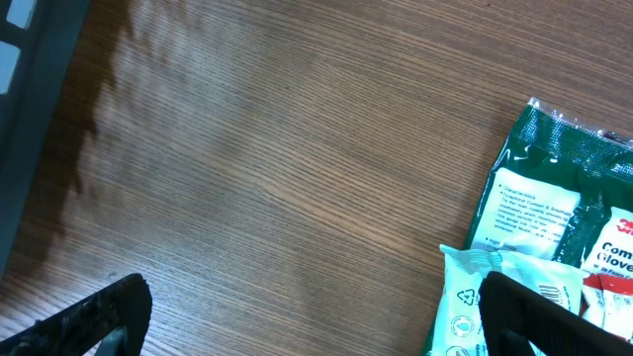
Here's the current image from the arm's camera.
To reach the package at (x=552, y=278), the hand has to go right.
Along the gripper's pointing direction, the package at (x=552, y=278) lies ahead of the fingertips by 7.0 cm.
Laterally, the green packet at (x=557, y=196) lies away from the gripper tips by 15.1 cm to the right.
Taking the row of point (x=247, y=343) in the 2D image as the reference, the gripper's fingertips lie above it.
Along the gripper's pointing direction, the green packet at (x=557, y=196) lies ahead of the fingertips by 10.4 cm.
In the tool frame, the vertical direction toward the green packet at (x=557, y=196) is down.
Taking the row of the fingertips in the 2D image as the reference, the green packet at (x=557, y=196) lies above it.
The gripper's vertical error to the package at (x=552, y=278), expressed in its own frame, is 6.1 cm down.
